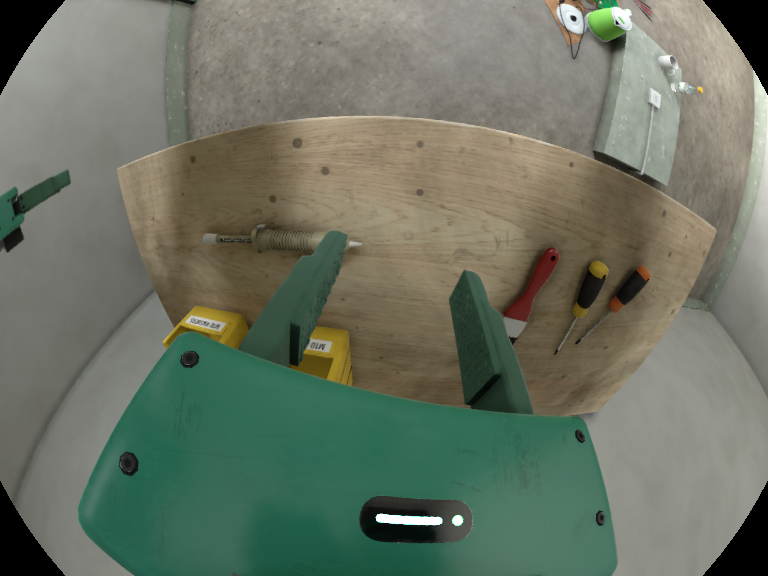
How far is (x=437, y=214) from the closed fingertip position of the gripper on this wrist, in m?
0.194

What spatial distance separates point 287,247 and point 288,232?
2.1 cm

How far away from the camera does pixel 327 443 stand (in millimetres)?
37

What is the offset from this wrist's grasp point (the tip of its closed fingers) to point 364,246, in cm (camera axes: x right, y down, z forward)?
(-3.7, -4.2, 20.7)

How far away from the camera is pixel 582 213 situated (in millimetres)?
276

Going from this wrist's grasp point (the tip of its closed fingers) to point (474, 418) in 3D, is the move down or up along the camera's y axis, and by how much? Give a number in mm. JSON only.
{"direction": "down", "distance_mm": 42}

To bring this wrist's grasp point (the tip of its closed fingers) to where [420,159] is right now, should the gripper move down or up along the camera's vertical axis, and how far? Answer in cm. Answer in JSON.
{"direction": "up", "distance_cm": 13.6}

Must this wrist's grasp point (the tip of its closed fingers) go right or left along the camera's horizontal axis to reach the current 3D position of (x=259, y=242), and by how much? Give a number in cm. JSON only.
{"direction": "left", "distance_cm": 18.4}

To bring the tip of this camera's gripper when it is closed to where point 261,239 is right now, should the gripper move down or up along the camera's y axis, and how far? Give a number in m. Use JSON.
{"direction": "up", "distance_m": 0.053}

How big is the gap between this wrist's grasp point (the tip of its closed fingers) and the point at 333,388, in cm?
10.6

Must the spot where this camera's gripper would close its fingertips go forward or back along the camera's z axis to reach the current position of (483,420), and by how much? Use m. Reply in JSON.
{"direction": "back", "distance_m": 0.097}

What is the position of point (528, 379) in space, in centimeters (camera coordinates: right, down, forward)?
(31.8, 20.1, 48.4)

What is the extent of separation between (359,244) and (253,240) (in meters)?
0.152

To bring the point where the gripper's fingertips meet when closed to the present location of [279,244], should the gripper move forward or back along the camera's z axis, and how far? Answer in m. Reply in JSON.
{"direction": "forward", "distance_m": 0.186}

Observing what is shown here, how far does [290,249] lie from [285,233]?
2.3 cm

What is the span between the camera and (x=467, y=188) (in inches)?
11.36

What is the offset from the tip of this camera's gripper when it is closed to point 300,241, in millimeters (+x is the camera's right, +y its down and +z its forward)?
(-121, -47, 182)

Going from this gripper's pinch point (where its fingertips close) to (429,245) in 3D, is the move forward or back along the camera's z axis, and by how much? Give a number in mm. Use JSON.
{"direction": "forward", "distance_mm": 194}

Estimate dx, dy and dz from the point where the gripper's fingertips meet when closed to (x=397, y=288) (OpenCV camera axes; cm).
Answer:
(1.0, 1.5, 24.0)

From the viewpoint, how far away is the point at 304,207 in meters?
0.327
